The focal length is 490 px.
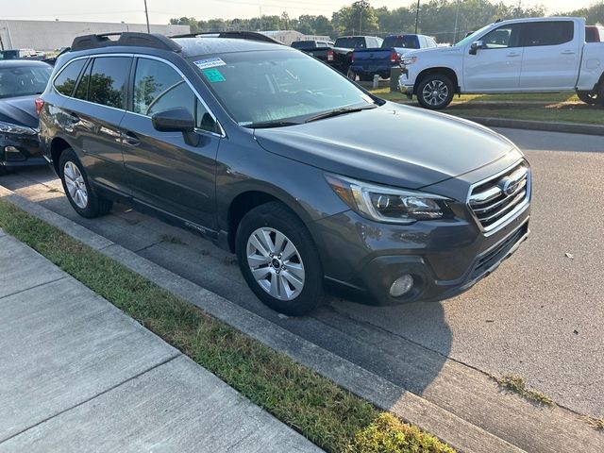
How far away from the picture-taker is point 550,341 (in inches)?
121

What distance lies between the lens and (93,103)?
185 inches

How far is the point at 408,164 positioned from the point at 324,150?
1.68 ft

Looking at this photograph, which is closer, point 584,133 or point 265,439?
point 265,439

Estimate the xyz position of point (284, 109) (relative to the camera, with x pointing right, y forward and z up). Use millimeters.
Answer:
(-132, 3695, 880)

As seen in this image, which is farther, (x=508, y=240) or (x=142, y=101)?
(x=142, y=101)

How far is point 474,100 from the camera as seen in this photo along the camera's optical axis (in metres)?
13.0

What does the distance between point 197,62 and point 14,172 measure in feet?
18.1

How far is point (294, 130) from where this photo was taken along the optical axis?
3.32m

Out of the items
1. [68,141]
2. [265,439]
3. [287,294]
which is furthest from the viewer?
[68,141]

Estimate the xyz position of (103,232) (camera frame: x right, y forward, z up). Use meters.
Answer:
(-2.08, 5.13, -0.06)

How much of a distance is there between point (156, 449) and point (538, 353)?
7.34 ft

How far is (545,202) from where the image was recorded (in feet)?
17.6

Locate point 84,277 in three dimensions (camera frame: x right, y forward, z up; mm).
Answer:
(-1720, 3869, -407)

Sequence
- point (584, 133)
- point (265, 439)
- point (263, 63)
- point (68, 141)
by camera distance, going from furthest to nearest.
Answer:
point (584, 133) → point (68, 141) → point (263, 63) → point (265, 439)

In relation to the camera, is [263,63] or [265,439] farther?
[263,63]

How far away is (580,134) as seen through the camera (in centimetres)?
888

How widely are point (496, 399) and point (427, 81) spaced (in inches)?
396

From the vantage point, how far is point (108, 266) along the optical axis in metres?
4.00

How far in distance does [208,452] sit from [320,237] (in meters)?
1.29

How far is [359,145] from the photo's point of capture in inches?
121

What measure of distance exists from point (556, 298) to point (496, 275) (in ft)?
1.55

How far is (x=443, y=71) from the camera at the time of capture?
37.4 feet
